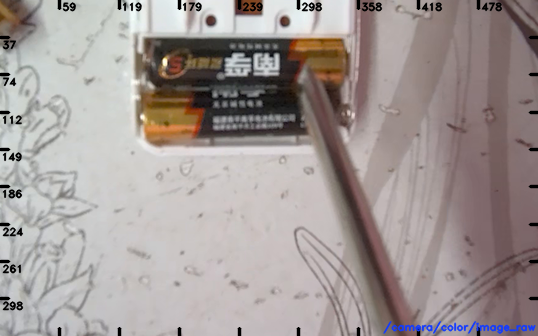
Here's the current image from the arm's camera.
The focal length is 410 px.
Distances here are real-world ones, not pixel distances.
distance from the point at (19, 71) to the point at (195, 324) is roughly 0.074m
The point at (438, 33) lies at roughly 0.107m from the camera.
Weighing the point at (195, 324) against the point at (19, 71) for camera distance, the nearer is the point at (19, 71).
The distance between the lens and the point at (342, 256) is 0.117m.
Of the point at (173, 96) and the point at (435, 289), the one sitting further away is the point at (435, 289).
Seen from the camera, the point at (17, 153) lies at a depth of 0.098m.
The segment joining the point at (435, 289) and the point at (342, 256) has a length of 0.028m.
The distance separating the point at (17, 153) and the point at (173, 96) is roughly 0.044m.
